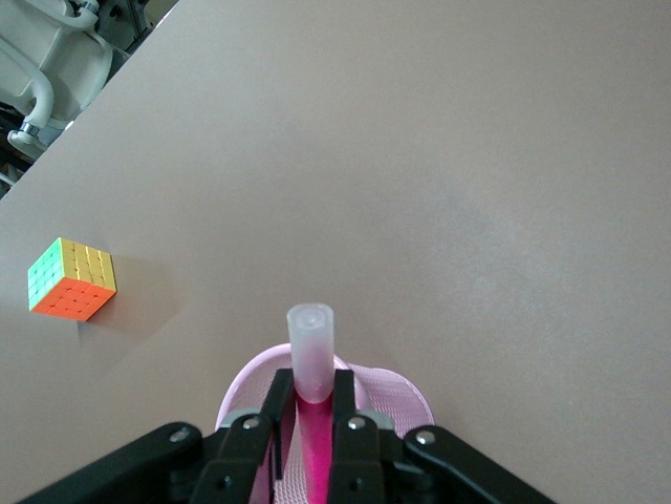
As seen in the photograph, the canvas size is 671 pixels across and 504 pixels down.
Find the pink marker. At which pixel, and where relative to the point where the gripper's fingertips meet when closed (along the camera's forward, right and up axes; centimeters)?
(310, 410), offset (-1.1, 0.0, 0.4)

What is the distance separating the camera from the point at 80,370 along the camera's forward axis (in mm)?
440

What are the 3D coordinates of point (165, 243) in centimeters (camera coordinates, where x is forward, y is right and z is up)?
(43.5, -18.6, 1.4)

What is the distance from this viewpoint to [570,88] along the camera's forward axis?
26.8cm

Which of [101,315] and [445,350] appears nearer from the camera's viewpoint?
[445,350]

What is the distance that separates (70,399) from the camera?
43.3 centimetres

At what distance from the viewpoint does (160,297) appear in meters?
0.411

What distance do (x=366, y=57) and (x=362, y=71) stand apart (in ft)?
0.051

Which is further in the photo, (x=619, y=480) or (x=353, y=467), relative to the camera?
(x=619, y=480)

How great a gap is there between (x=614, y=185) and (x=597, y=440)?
0.142m

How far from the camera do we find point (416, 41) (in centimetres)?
34.7

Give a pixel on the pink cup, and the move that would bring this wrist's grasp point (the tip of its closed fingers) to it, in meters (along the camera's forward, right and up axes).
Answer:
[393, 391], offset (0.065, 0.041, -0.014)

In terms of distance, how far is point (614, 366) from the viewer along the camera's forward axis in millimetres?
211

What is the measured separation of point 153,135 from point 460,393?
47.6 cm

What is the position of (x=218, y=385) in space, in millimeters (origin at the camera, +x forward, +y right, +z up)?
(338, -100, -108)

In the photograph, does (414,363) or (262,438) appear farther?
(414,363)

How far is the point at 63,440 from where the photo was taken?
16.41 inches

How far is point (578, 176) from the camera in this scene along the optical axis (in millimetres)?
248

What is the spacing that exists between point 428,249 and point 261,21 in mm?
366
